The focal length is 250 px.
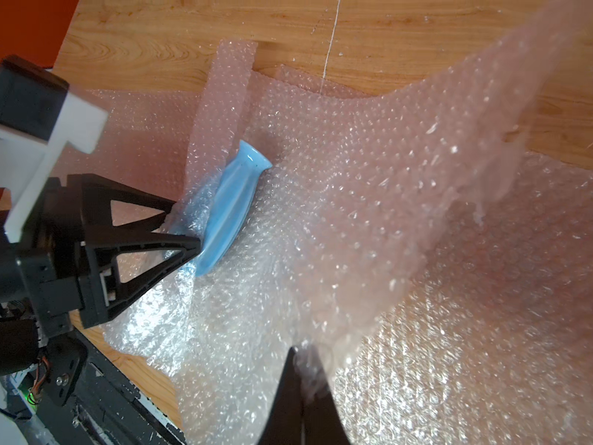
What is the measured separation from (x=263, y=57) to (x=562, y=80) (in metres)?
0.282

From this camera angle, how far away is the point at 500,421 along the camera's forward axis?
0.539ft

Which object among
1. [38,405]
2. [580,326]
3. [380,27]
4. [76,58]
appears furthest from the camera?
[76,58]

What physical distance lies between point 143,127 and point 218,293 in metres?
0.260

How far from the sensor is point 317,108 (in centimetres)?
25.4

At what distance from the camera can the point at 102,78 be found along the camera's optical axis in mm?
417

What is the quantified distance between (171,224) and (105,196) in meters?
0.055

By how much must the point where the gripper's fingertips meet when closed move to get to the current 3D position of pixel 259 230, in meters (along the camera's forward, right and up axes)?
(0.152, -0.040, 0.041)

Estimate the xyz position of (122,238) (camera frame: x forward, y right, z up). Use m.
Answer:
(0.193, -0.132, -0.011)

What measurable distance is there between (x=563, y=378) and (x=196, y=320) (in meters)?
0.291

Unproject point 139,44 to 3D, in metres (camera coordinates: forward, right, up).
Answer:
(0.393, -0.247, 0.261)

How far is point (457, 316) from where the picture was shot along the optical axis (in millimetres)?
183

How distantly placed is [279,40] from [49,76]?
22.2 centimetres

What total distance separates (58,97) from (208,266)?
0.156 metres

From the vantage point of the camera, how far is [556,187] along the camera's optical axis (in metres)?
0.174

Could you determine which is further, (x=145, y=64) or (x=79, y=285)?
(x=145, y=64)

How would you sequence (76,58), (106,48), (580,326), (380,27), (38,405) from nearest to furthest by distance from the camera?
1. (580,326)
2. (380,27)
3. (38,405)
4. (106,48)
5. (76,58)

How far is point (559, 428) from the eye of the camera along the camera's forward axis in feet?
0.508

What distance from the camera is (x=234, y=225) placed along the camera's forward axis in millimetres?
245

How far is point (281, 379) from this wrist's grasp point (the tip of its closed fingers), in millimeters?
21

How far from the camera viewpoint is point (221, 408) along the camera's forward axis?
22.9cm

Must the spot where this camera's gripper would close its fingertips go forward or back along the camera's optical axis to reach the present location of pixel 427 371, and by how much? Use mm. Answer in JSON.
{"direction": "forward", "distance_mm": 87}

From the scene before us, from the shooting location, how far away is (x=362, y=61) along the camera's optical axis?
0.815ft

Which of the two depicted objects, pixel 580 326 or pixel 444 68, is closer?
pixel 580 326

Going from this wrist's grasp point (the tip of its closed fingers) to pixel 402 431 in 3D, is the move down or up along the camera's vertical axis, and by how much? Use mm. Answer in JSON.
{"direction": "down", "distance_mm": 93}

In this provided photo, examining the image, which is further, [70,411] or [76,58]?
[76,58]

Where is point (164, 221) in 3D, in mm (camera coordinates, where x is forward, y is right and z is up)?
(249, -129, 1)
